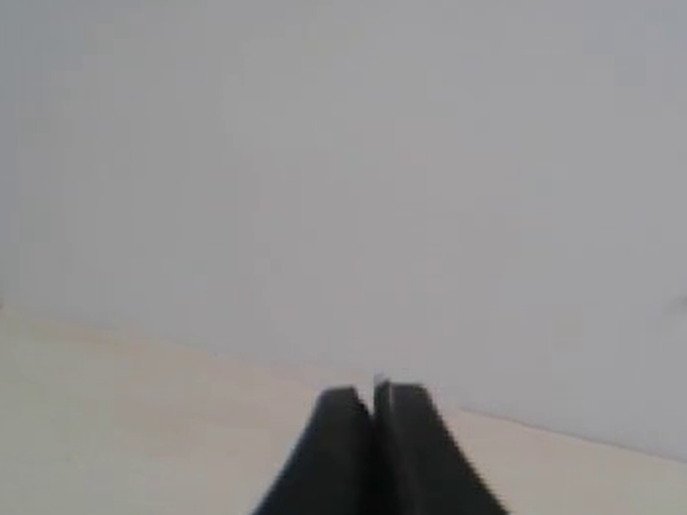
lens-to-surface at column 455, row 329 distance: 0.716 m
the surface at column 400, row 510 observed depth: 0.089 m
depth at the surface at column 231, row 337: 0.759 m
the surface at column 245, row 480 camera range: 0.606 m
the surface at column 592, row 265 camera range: 0.675 m
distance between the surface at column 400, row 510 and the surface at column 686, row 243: 0.611 m
